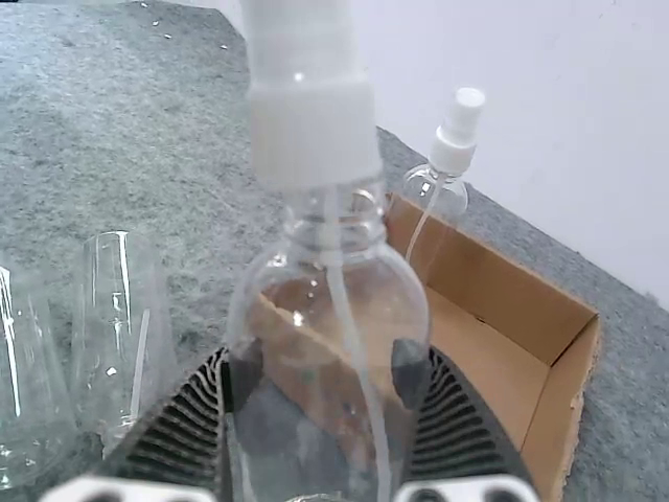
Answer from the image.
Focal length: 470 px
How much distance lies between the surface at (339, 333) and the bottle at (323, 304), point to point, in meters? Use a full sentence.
The actual distance between the surface at (339, 333) and the bottle at (323, 304) is close to 0.007 meters.
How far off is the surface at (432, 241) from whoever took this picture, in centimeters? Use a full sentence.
From where the picture was taken, the surface at (432, 241) is about 29.9 centimeters away.
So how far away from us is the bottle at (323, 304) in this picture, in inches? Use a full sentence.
Looking through the camera, the bottle at (323, 304) is about 3.7 inches away.
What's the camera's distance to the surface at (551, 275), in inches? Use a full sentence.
The range from the camera to the surface at (551, 275) is 16.6 inches.
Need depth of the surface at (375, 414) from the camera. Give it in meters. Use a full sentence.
From the lens, the surface at (375, 414) is about 0.102 meters away.
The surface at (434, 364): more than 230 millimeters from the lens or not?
no
